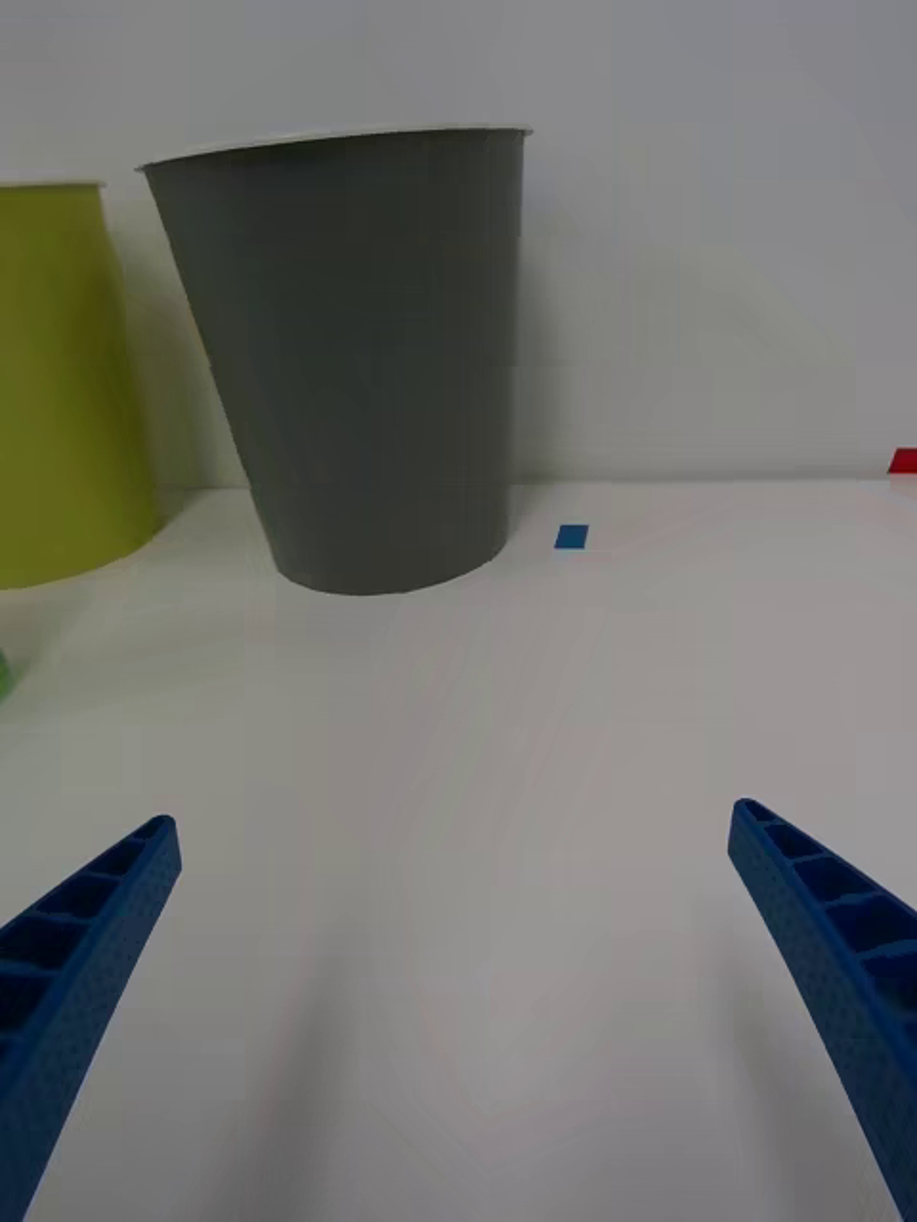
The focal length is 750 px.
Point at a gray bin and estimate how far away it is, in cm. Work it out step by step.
Pixel: (363, 363)
Edge pixels: (332, 136), (376, 594)
Size in the image = √((376 − 332)² + (594 − 136)²) = 460 px
Actual size ≈ 22.8 cm
Distance from the camera = focal length × actual size ÷ size in the image = 750 × 22.8 ÷ 460 = 37.2 cm
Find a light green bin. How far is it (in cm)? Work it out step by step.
Pixel: (65, 384)
Edge pixels: (81, 184), (81, 571)
Size in the image = 571 − 184 = 387 px
Actual size ≈ 23.7 cm
Distance from the camera = focal length × actual size ÷ size in the image = 750 × 23.7 ÷ 387 = 45.9 cm
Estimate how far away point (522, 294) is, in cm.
52.0
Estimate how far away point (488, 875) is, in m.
0.254
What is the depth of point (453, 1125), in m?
0.187
